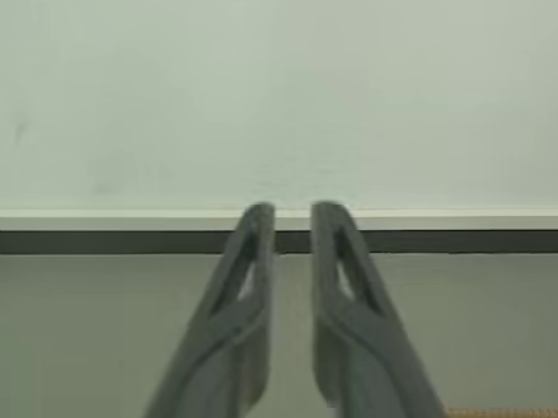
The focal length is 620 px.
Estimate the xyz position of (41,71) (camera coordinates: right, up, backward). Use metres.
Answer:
(-0.255, 0.149, -0.660)

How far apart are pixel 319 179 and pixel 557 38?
0.311m

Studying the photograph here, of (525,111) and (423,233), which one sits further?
(423,233)

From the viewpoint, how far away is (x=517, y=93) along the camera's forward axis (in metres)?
0.699

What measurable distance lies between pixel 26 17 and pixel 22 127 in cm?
13.0

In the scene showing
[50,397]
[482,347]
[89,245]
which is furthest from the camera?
[89,245]

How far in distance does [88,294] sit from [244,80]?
0.319 meters

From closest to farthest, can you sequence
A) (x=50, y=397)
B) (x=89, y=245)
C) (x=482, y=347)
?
(x=50, y=397), (x=482, y=347), (x=89, y=245)

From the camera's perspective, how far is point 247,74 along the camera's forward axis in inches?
26.43

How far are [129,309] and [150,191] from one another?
14.4 centimetres

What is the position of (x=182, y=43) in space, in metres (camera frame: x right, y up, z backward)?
(-0.101, 0.176, -0.650)

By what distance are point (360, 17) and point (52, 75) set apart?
0.337 meters

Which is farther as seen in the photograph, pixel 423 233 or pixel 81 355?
pixel 423 233

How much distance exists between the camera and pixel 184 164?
732 millimetres

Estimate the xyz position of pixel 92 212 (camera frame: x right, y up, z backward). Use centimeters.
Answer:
(-22.9, -0.5, -75.7)

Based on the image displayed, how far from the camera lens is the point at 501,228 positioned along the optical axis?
0.801 meters

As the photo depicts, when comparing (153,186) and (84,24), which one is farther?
(153,186)

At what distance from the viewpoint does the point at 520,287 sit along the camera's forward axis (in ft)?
2.553

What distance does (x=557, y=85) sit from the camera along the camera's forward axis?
0.696 meters

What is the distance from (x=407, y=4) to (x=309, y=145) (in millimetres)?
193

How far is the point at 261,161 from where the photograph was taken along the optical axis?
735 millimetres

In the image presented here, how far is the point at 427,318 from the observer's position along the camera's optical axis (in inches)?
28.89

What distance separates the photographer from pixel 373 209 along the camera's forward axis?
780 mm
